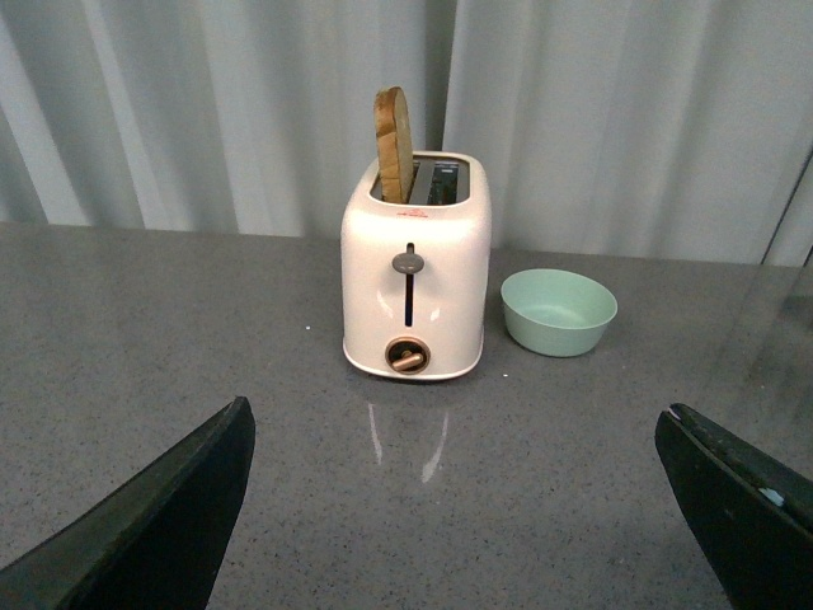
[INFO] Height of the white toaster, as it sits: 16.5 cm
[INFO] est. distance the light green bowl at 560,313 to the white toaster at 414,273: 26.2 cm
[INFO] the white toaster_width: 12.0 cm
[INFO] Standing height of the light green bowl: 4.6 cm
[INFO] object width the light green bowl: 11.3 cm
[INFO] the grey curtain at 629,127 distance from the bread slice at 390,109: 36.3 cm
